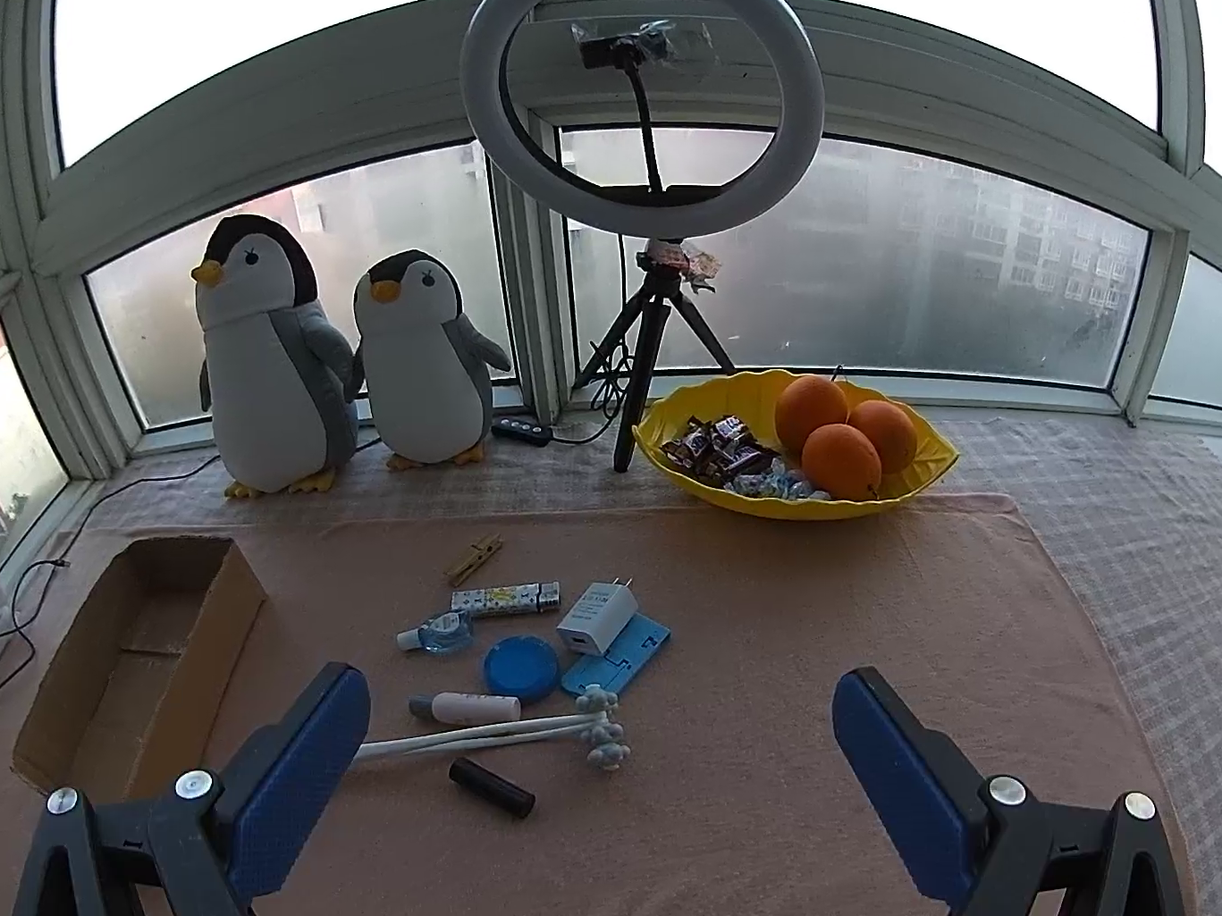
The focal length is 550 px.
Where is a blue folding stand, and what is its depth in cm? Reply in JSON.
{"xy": [619, 659], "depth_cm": 35.7}
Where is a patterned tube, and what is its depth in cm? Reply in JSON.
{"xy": [508, 601], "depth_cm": 39.7}
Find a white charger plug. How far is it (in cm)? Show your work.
Pixel: (597, 617)
Opposite edges: (572, 652), (625, 583)
Size in the image = √((625 - 572)² + (652 - 583)²) = 87 px
True size ≈ 5.9 cm
Depth = focal length × true size / size in the image = 550 × 5.9 / 87 = 37.3 cm
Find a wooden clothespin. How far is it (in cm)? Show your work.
Pixel: (474, 559)
Opposite edges: (447, 585), (498, 534)
Size in the image = √((498 - 447)² + (585 - 534)²) = 72 px
True size ≈ 5.9 cm
Depth = focal length × true size / size in the image = 550 × 5.9 / 72 = 45.1 cm
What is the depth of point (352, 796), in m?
0.288
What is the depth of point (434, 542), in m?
0.464
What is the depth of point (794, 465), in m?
0.497
